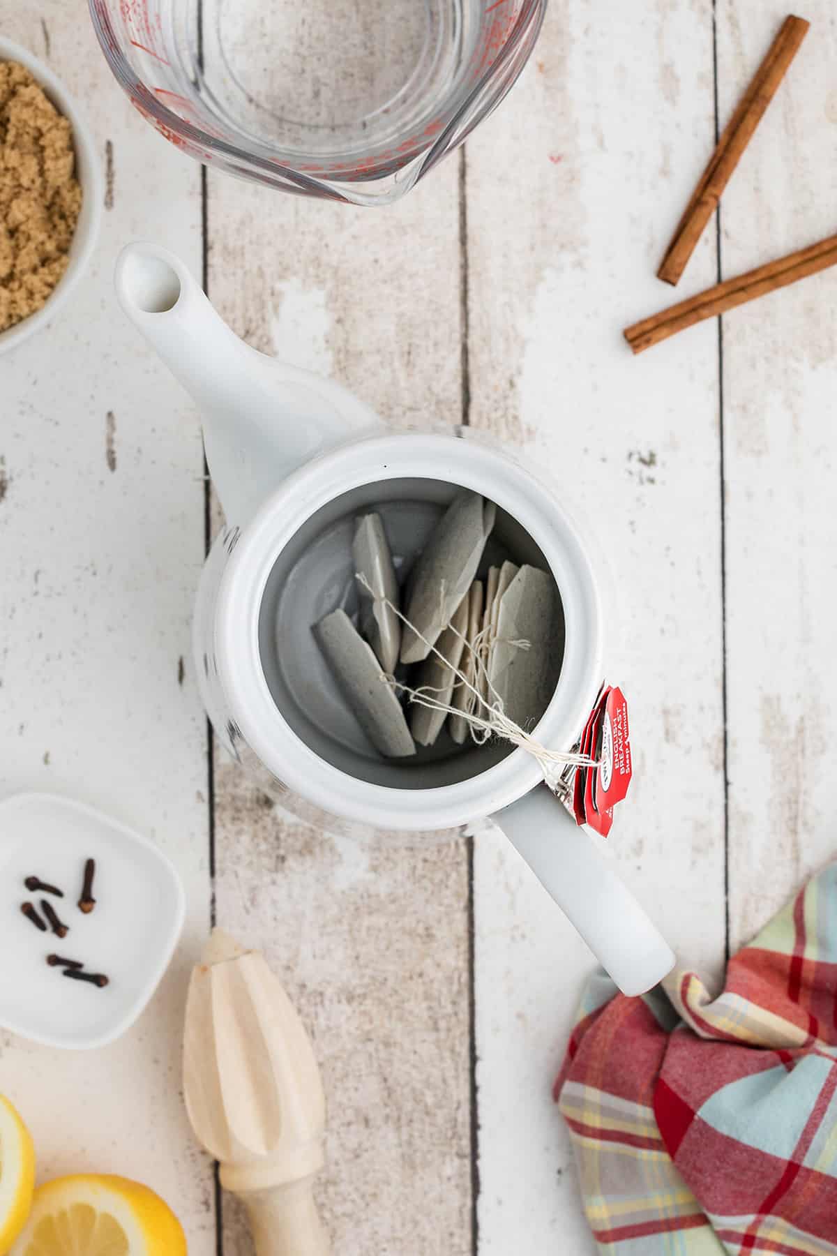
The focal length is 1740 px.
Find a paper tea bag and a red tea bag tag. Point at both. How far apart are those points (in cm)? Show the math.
Paper tea bag: at (446, 571), depth ≈ 44.6 cm
Red tea bag tag: at (585, 751), depth ≈ 41.9 cm
Gap in the image plane ≈ 5.5 cm
Depth gap = 44.6 − 41.9 = 2.7 cm
Total distance = √(gap in the image plane² + depth gap²) = √(5.5² + 2.7²) = 6.1 cm
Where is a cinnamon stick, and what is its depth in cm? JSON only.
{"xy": [733, 146], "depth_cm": 53.0}
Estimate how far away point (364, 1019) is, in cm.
53.1
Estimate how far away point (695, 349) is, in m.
0.538
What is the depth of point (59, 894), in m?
0.524
